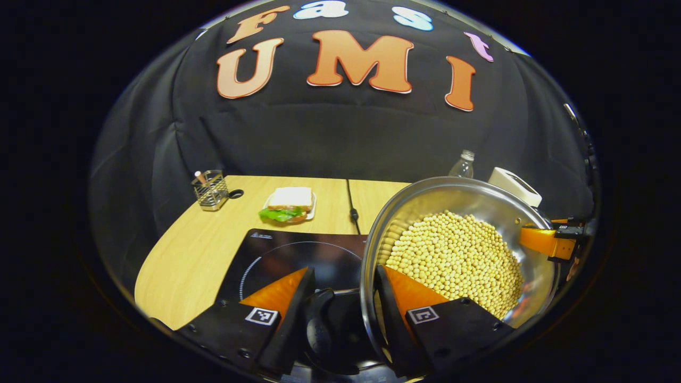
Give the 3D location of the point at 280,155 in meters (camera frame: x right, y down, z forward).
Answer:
(-0.229, -0.164, 0.611)

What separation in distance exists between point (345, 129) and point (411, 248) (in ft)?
1.619

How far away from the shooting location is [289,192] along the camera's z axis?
0.452m

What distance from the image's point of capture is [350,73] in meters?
0.404

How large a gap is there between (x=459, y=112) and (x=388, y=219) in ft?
2.022

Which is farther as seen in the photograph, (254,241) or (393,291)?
(254,241)

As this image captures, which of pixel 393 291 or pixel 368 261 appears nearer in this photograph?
pixel 393 291

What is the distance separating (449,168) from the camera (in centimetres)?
54.3

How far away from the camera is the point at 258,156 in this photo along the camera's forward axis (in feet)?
2.015

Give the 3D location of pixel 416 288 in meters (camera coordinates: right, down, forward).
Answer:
(0.051, 0.073, 0.089)

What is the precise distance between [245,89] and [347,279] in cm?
69.6

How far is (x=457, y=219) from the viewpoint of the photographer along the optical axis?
206 mm

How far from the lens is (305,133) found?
0.554 meters

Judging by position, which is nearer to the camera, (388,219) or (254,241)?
(388,219)

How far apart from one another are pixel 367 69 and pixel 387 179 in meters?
0.458

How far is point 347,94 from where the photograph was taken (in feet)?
1.510

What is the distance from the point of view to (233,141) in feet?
1.852

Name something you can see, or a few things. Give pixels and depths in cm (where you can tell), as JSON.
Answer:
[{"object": "black side handle", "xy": [324, 329]}, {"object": "wire holder", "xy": [210, 189]}, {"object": "wooden table", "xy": [187, 256]}, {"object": "soybeans", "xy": [458, 260], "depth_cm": 15.4}, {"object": "sandwich", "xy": [287, 205], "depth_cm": 38.8}, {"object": "induction cooktop", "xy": [276, 256], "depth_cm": 24.9}]
